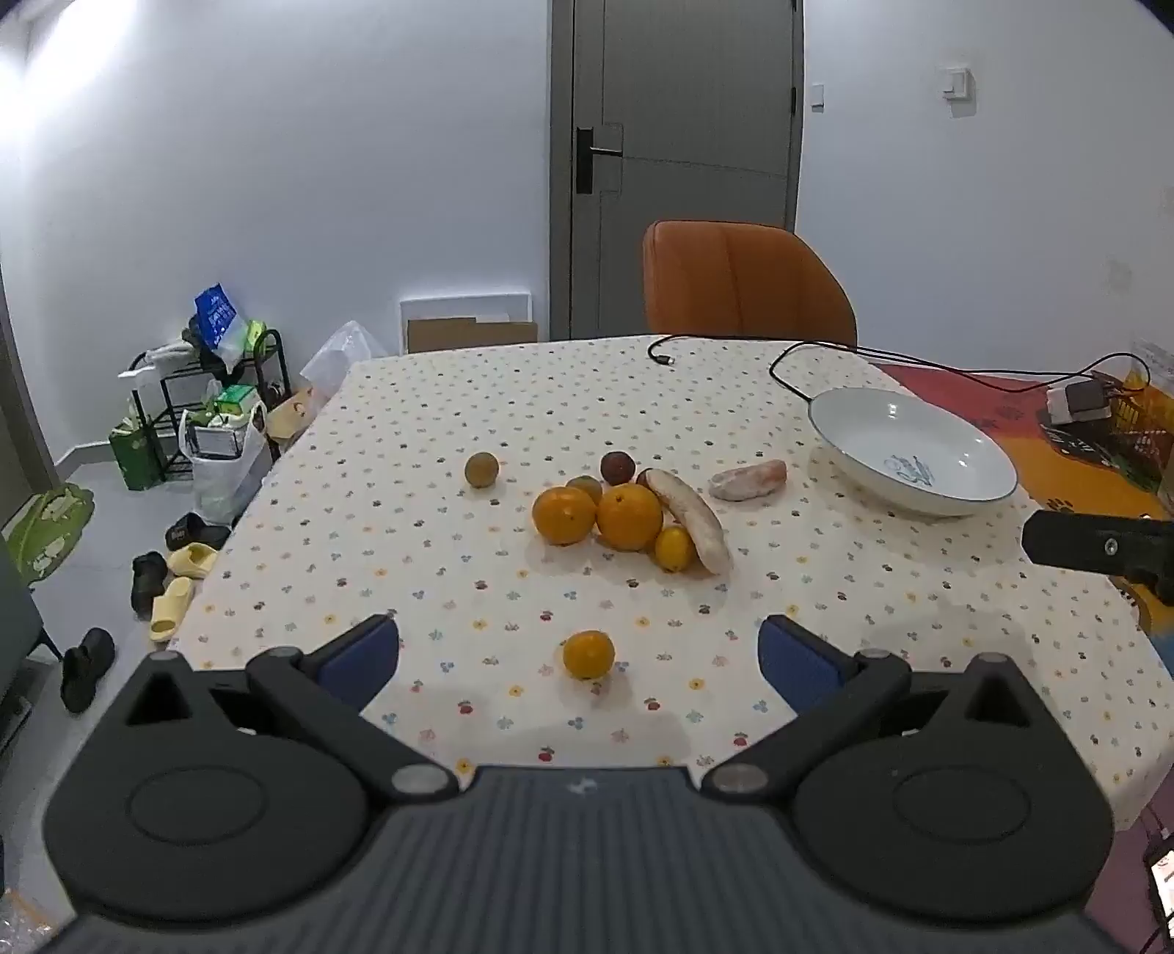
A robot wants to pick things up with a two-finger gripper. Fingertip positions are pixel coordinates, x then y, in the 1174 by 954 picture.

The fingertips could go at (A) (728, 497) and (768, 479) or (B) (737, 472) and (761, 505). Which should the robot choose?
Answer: B

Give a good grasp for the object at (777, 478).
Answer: [[707, 468], [763, 509]]

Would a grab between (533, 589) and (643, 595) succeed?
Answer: No

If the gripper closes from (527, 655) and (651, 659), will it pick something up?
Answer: Yes

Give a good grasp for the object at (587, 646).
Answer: [[584, 713], [593, 624]]

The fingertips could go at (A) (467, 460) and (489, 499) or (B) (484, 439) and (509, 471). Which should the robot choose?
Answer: A

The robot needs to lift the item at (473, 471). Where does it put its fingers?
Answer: [[458, 499], [507, 458]]

